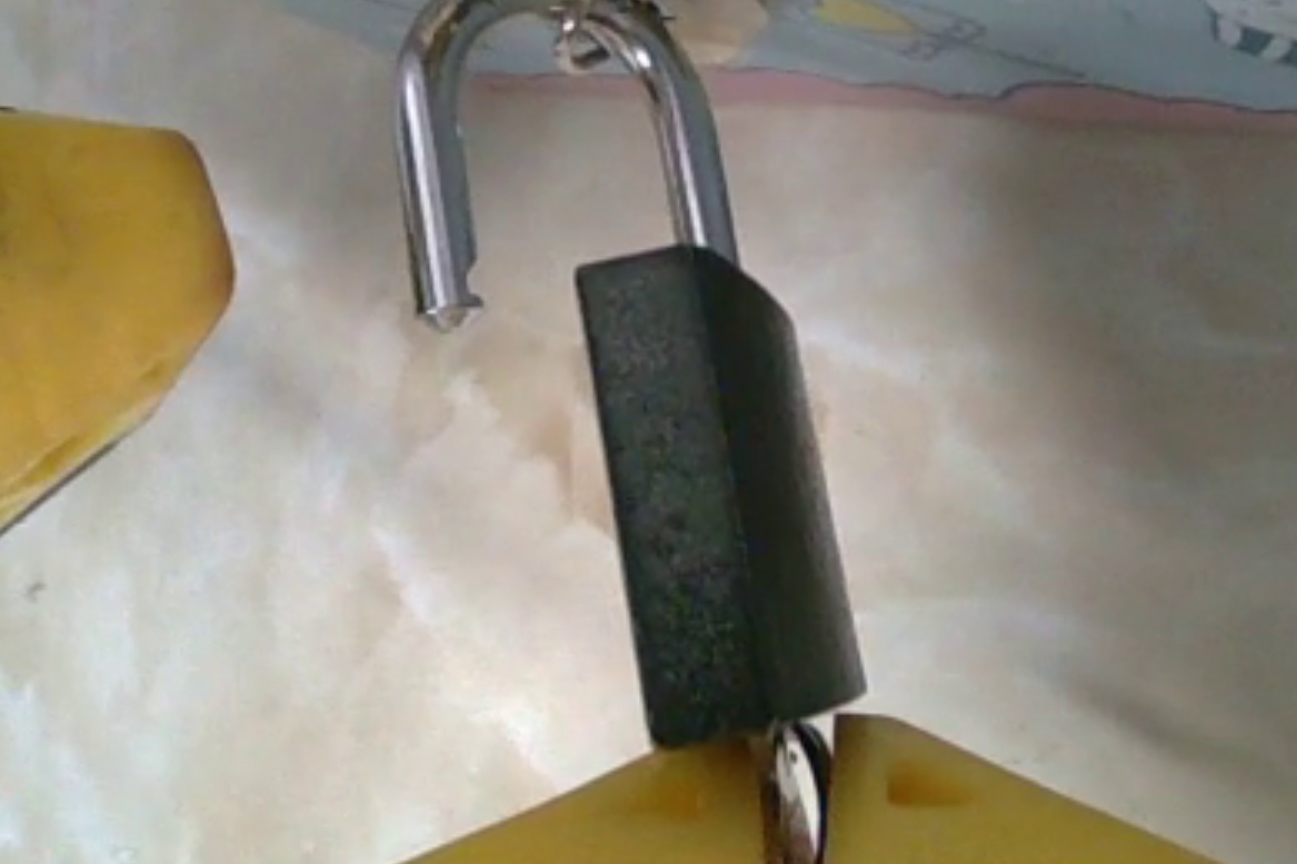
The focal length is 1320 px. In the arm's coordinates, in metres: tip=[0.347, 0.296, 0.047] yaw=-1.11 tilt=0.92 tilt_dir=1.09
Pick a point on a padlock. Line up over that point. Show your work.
Padlock: pixel (748, 652)
Going straight down, the gripper lands at: (1015, 758)
Error right in the image ≈ 0.012 m, ignoring height (the point only appears left of the landing spot because of the viewpoint)
Error up in the image ≈ 0.011 m
Image right, in the arm's axes = (cos(yaw), sin(yaw)) = (cos(-1.11), sin(-1.11)) = (0.445, -0.896)
Image up, in the arm's axes = (-sin(yaw), cos(yaw)) = (0.896, 0.445)
Move = error right × image right + error up × image up = 0.012 × (0.445, -0.896) + 0.011 × (0.896, 0.445) = (0.015, -0.006) m
Target = tip + move = (0.347, 0.296) + (0.015, -0.006) = (0.362, 0.290) m
Length of the move = √(0.015² + (-0.006)²) = 0.016 m
Already lined up (within 0.02 m)? 0.016 < 0.02, so yes
